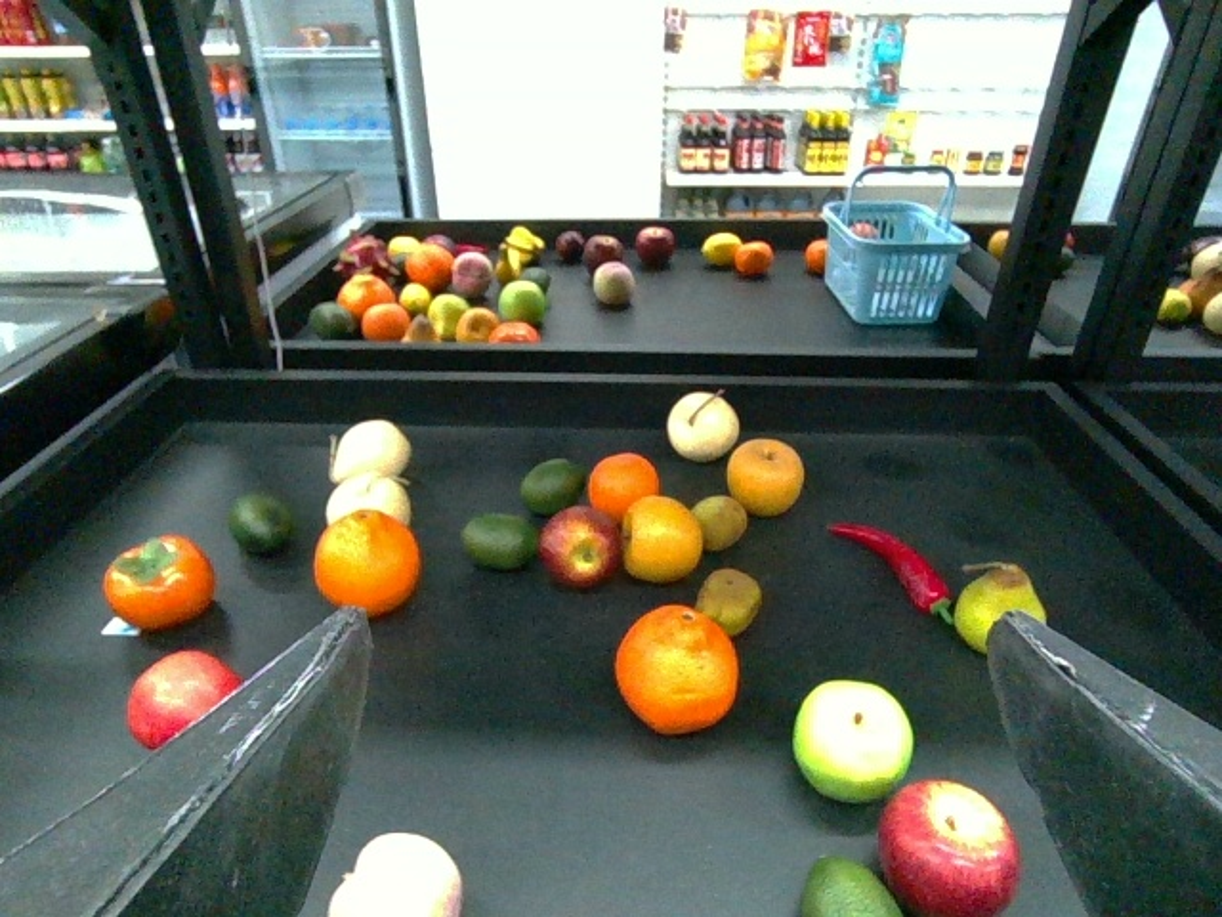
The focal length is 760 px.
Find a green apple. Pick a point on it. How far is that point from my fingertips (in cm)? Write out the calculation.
Where the fingertips would meet: at (670, 638), depth ≈ 10.0 cm
Green apple: at (852, 740), depth ≈ 54.0 cm
Ahead = object depth - fingertip depth = 54.0 - 10.0 = 44.0 cm
Right of the fingertips ≈ 16.5 cm
Down from the fingertips ≈ 17.2 cm
Straight-line distance = √(ahead² + right² + down²) = √(44.0² + 16.5² + 17.2²) = 50.0 cm
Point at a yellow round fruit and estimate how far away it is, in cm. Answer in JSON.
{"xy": [659, 535], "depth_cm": 74.7}
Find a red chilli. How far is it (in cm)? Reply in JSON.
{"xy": [892, 562], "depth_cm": 79.3}
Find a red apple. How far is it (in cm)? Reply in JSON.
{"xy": [948, 845], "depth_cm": 46.6}
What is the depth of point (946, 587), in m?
0.741
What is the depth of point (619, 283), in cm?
162.0
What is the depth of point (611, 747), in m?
0.599
